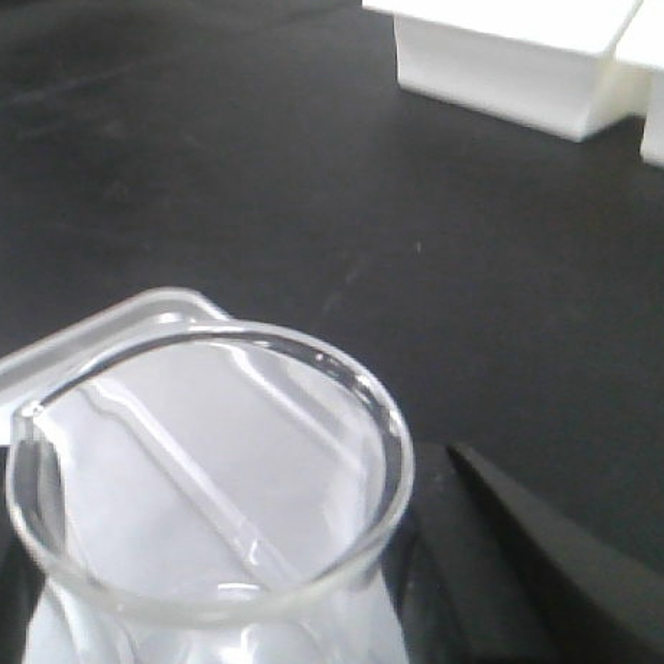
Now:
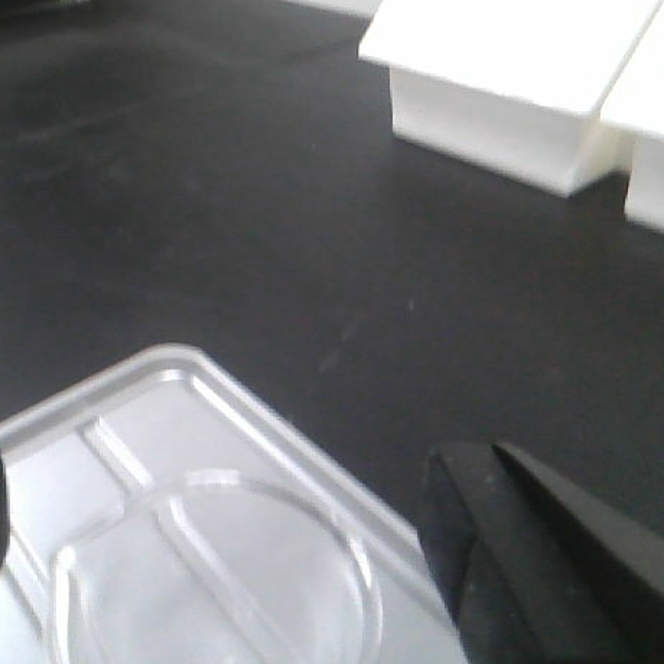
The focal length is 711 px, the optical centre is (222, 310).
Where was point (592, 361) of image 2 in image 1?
[609, 297]
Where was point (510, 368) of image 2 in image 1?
[522, 305]
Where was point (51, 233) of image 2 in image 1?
[45, 186]
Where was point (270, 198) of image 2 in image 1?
[271, 149]
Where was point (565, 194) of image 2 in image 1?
[577, 138]
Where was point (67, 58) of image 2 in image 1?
[63, 23]
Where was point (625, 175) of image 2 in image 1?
[641, 118]
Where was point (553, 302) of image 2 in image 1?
[567, 241]
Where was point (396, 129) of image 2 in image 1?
[401, 80]
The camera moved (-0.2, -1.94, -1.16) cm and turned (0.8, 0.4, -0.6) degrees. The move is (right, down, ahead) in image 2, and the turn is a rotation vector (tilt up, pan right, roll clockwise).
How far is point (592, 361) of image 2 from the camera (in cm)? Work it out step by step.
In image 1: (609, 297)
Lens distortion: small
Corrected for the turn = (609, 297) rotated by (-0.8, -0.4, 0.6) degrees = (603, 311)
Shift in y = 311 − 361 = -50 px
Pixels from centre = 311 − 310 = 1 px
Depth = (focal length × move down − pixels from centre × move ahead) / shift = (711 × (-1.94) − 1 × (-1.16)) / (-50) = (-1379.34 − (-1.16)) / (-50) = -1378.18 / (-50) = 27.6 cm
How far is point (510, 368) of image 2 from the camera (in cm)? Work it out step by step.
In image 1: (522, 305)
Lens distortion: small
Corrected for the turn = (522, 305) rotated by (-0.8, -0.4, 0.6) degrees = (516, 318)
Shift in y = 318 − 368 = -50 px
Pixels from centre = 318 − 310 = 8 px
Depth = (focal length × move down − pixels from centre × move ahead) / shift = (711 × (-1.94) − 8 × (-1.16)) / (-50) = (-1379.34 − (-9.28)) / (-50) = -1370.06 / (-50) = 27.4 cm
